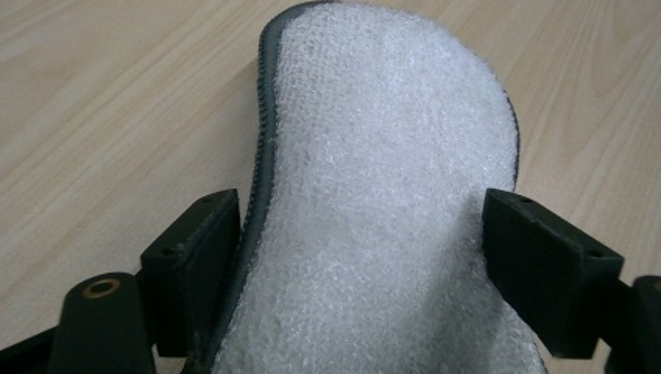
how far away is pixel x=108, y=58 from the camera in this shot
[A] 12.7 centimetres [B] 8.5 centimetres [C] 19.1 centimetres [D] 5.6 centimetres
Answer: A
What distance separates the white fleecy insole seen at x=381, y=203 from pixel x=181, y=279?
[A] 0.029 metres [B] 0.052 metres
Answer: B
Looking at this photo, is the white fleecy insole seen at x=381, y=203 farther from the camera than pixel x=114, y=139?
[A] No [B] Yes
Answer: A
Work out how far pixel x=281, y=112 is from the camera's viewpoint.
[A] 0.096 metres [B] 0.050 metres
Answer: A
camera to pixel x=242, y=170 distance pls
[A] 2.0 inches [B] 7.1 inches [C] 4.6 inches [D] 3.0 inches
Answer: C
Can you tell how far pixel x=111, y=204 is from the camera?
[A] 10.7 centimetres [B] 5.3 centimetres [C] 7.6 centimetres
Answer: A
